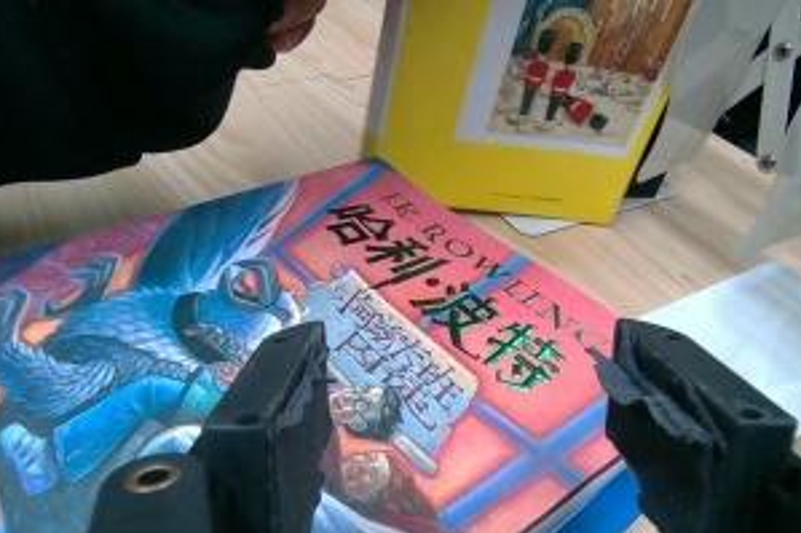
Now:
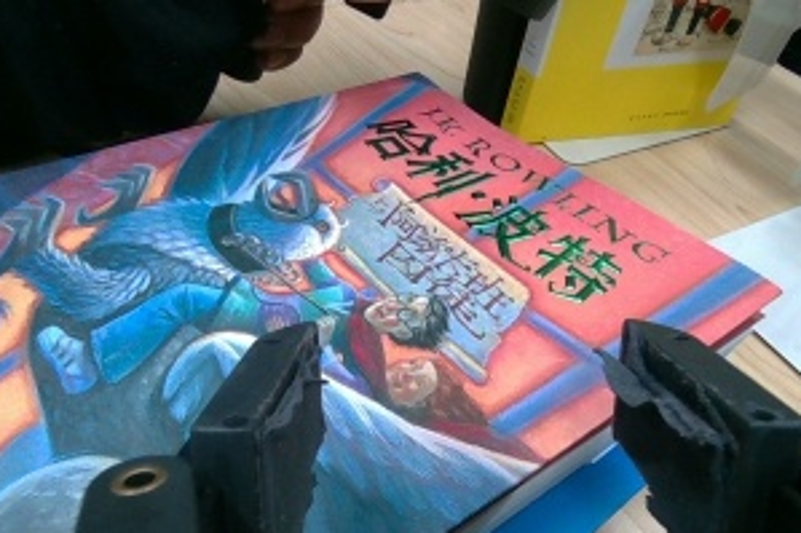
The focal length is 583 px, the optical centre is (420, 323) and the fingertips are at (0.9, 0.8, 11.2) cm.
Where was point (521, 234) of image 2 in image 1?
[472, 322]
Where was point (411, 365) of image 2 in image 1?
[365, 458]
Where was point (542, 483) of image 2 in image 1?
out of view
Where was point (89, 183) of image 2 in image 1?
[56, 274]
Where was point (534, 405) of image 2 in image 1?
[480, 498]
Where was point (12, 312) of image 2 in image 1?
out of view
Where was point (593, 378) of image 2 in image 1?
[536, 470]
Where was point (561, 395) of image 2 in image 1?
[505, 487]
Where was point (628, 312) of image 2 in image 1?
[569, 401]
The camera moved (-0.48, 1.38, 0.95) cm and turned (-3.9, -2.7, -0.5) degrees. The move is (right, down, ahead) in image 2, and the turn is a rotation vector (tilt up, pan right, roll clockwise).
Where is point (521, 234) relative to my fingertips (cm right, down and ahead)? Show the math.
In image 1: (472, 322)
Lens distortion: small
With the camera's turn undone = (472, 322) rotated by (3.9, 2.7, 0.5) degrees = (500, 283)
Disparity in y = 283 − 234 = 49 px
Pixels from centre = 283 − 323 = -40 px
Depth = (focal length × move down − pixels from centre × move ahead) / disparity = (583 × 1.38 − (-40) × 0.95) / 49 = (804.54 − (-38)) / 49 = 842.54 / 49 = 17.2 cm
Right of the camera = (x − centre x) × depth / focal length = (521 − 420) × 17.2 / 583 = 3.0 cm
Down from the camera = (y − centre y) × depth / focal length = (234 − 323) × 17.2 / 583 = -2.6 cm
Offset = (right, down, depth) − fingertips = (3.0, -2.6, 17.2) − (0.9, 0.8, 11.2) = (2.1, -3.4, 6.0) cm
Between the fingers? no
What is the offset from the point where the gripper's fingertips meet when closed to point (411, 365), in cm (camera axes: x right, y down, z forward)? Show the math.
In image 1: (365, 458)
Lens distortion: small
With the camera's turn undone = (365, 458) rotated by (3.9, 2.7, 0.5) degrees = (392, 416)
Disparity in y = 416 − 365 = 51 px
Pixels from centre = 416 − 323 = 93 px
Depth = (focal length × move down − pixels from centre × move ahead) / disparity = (583 × 1.38 − 93 × 0.95) / 51 = (804.54 − 88.35) / 51 = 716.19 / 51 = 14.0 cm
Right of the camera = (x − centre x) × depth / focal length = (411 − 420) × 14.0 / 583 = -0.2 cm
Down from the camera = (y − centre y) × depth / focal length = (365 − 323) × 14.0 / 583 = 1.0 cm
Offset = (right, down, depth) − fingertips = (-0.2, 1.0, 14.0) − (0.9, 0.8, 11.2) = (-1.1, 0.2, 2.8) cm
Between the fingers? no
